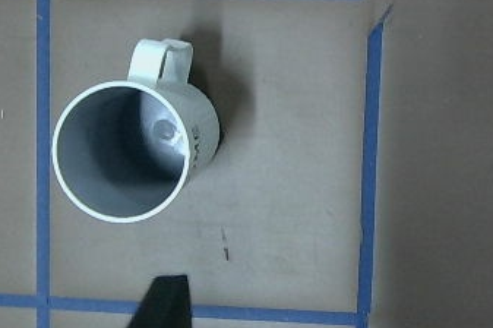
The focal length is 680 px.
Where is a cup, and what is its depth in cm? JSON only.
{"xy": [133, 138], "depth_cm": 48.3}
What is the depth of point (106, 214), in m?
0.40
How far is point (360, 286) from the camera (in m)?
0.48
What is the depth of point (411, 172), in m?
0.48
